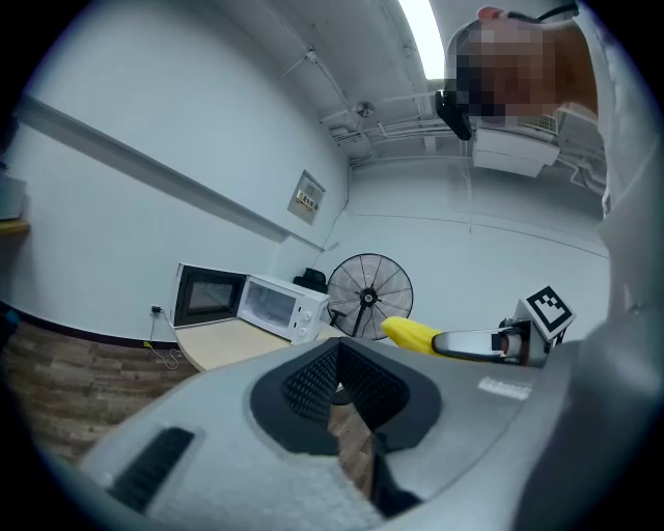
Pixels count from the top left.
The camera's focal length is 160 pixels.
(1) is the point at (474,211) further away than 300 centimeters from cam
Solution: no
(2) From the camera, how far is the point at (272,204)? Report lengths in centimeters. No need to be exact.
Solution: Around 148 centimeters.
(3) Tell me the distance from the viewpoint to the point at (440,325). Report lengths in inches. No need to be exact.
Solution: I'd say 54 inches.
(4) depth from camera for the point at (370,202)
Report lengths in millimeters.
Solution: It's 2169 millimeters away.
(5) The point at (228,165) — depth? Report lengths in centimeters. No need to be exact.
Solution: I'd say 104 centimeters.
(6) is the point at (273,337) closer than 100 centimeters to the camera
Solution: yes
